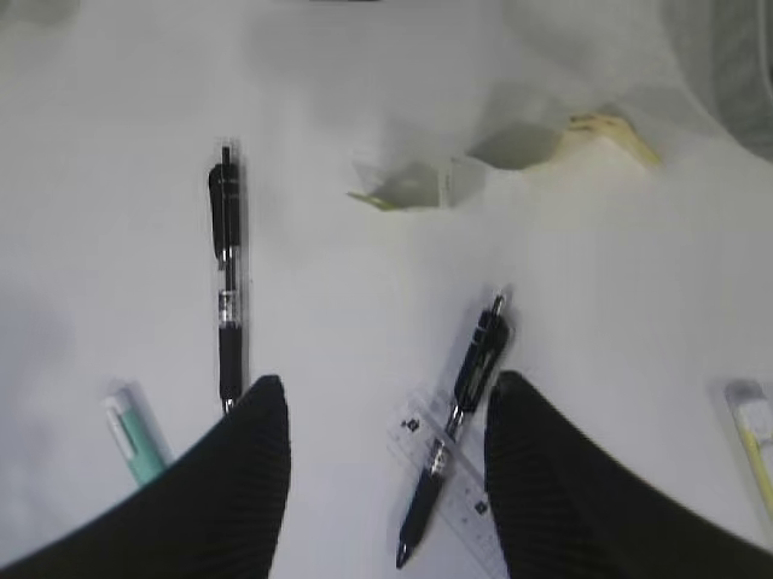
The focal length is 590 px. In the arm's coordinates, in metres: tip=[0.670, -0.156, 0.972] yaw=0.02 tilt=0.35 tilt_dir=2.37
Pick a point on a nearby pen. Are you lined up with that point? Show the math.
Nearby pen: at (460, 421)
Spot straight below the gripper: (467, 255)
Gap right in the image ≈ -0.001 m
Gap up in the image ≈ -0.081 m
Image right, in the arm's axes = (cos(yaw), sin(yaw)) = (cos(0.02), sin(0.02)) = (1.000, 0.020)
Image up, in the arm's axes = (-sin(yaw), cos(yaw)) = (-0.020, 1.000)
Move = gap right × image right + gap up × image up = -0.001 × (1.000, 0.020) + (-0.081) × (-0.020, 1.000) = (0.001, -0.081) m
Target = tip + move = (0.670, -0.156) + (0.001, -0.081) = (0.671, -0.237) m
Distance to move = √(0.001² + (-0.081)²) = 0.081 m
Lined up (within 0.02 m)? 0.081 ≥ 0.02, so no
